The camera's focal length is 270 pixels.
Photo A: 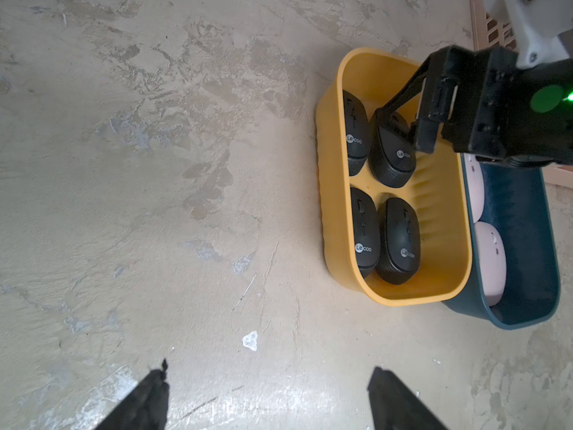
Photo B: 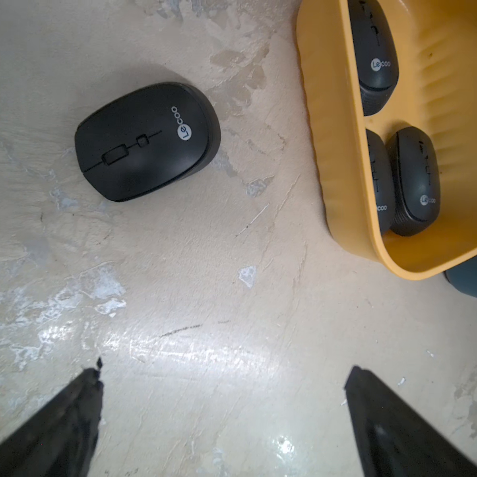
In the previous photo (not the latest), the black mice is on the right.
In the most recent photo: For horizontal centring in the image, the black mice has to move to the right.
